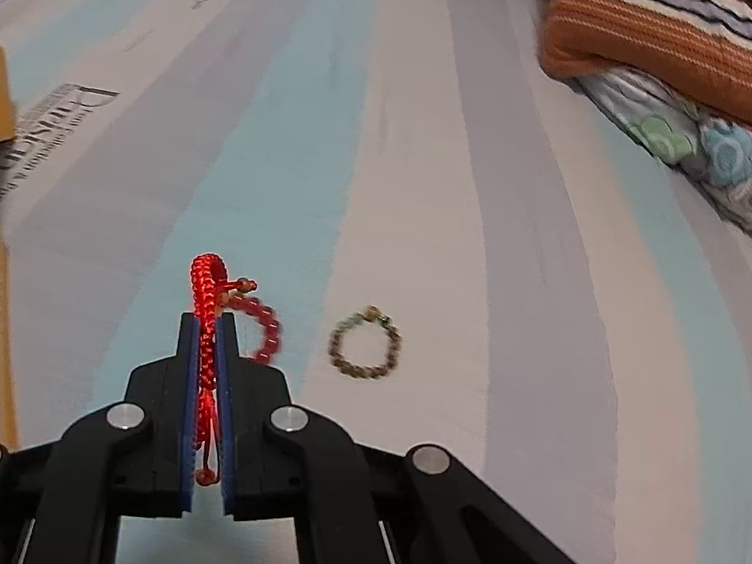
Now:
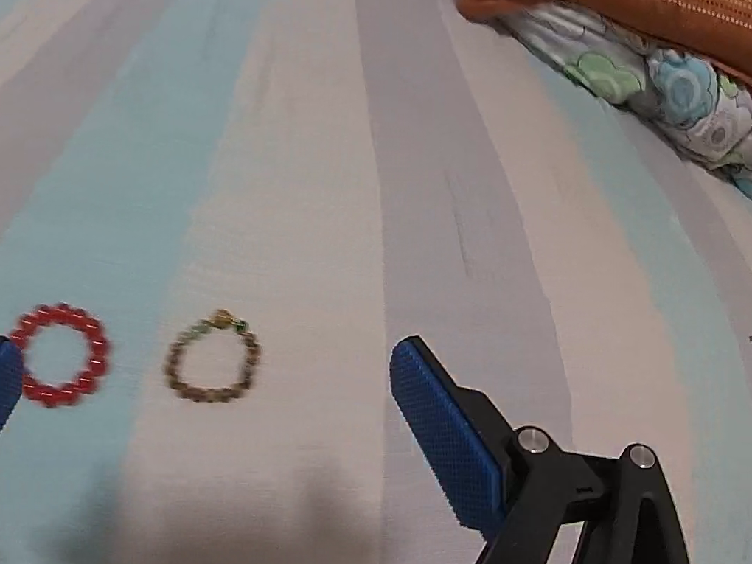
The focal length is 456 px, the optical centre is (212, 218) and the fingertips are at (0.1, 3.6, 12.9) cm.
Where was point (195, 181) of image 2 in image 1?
[339, 198]
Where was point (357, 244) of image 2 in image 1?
[467, 265]
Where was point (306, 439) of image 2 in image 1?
[436, 413]
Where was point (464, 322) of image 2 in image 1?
[542, 335]
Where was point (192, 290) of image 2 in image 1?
[346, 289]
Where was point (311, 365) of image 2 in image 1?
[436, 355]
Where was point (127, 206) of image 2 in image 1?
[284, 213]
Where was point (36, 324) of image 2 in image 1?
[216, 307]
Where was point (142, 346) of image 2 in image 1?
[308, 330]
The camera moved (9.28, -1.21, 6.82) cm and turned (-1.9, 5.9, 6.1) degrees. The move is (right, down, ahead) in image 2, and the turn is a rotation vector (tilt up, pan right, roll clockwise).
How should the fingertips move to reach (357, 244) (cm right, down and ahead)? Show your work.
Match in image 1: (467, 265)
Lens distortion: too large to triangulate
Depth by eye ≈ 33.7 cm
Right of the camera ≈ 11.2 cm
Down from the camera ≈ 2.0 cm
From the fingertips = (right, down, depth) - fingertips = (11.2, 2.0, 33.7) - (0.1, 3.6, 12.9) = (11.1, -1.6, 20.8) cm
Between the fingers? no
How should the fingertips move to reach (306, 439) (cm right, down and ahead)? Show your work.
Match in image 1: (436, 413)
Lens distortion: too large to triangulate
Depth by eye ≈ 23.9 cm
Right of the camera ≈ 5.5 cm
Down from the camera ≈ 12.9 cm
From the fingertips = (right, down, depth) - fingertips = (5.5, 12.9, 23.9) - (0.1, 3.6, 12.9) = (5.4, 9.3, 11.0) cm
Between the fingers? no
